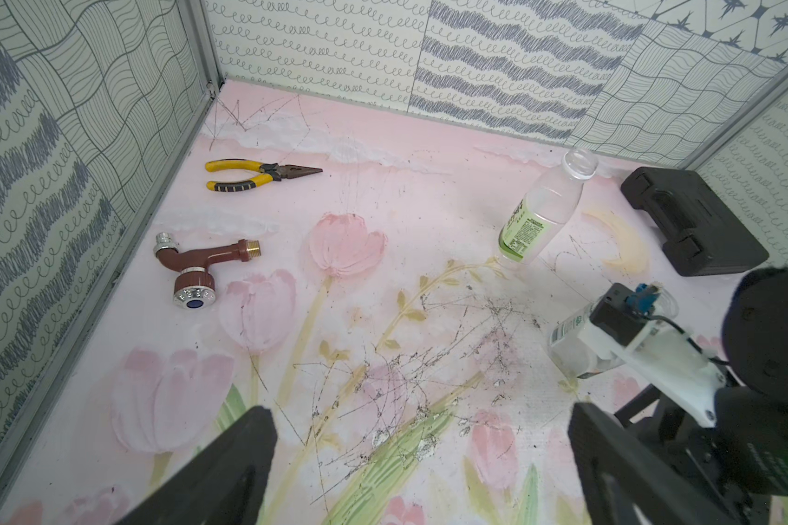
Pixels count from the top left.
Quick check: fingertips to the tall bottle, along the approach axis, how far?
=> 32.0 cm.
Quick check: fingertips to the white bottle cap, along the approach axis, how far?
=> 30.9 cm.
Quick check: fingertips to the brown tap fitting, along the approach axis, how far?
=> 22.2 cm.
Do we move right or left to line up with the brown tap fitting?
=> Left.
